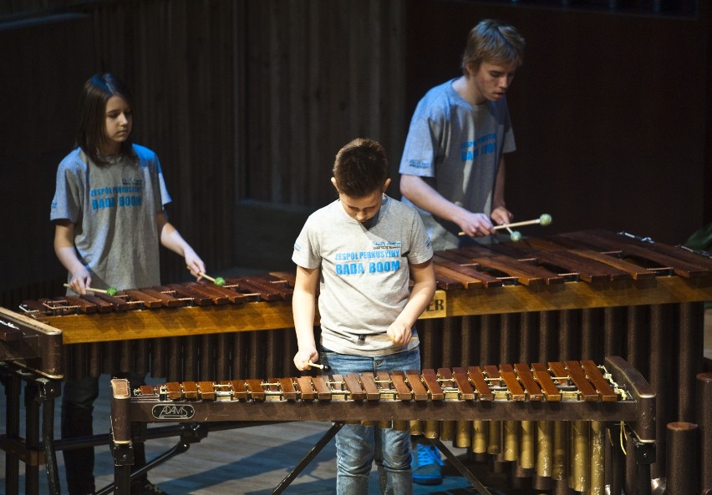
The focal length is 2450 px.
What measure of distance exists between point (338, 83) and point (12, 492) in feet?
28.8

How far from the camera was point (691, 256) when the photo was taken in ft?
31.5

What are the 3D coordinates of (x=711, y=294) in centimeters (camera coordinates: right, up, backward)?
(134, -18, -923)

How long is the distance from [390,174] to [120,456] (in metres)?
9.54

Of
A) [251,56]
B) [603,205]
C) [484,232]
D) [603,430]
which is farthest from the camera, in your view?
[251,56]

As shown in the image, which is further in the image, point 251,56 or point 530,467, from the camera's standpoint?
point 251,56

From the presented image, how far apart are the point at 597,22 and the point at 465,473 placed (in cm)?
751

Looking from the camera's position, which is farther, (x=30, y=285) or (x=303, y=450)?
(x=30, y=285)

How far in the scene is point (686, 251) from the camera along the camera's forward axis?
32.2 ft

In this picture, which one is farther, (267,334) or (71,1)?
(71,1)

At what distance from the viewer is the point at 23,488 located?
10.5 meters

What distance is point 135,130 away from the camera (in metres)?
17.3

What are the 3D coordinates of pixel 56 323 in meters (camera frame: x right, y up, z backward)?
(-1.05, -0.27, -8.60)

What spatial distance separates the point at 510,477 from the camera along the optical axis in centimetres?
951

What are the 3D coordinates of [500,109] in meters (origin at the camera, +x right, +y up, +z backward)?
(0.64, 0.61, -10.77)

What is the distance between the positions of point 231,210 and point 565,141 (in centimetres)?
374

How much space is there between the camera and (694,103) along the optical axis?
14.6 metres

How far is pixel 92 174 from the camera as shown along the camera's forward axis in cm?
970

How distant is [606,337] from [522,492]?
117cm

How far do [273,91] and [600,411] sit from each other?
10.8 meters

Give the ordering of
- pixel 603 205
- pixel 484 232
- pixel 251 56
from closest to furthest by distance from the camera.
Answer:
pixel 484 232 → pixel 603 205 → pixel 251 56

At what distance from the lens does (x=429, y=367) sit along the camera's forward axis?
9.14m

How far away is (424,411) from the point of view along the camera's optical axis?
7648 millimetres
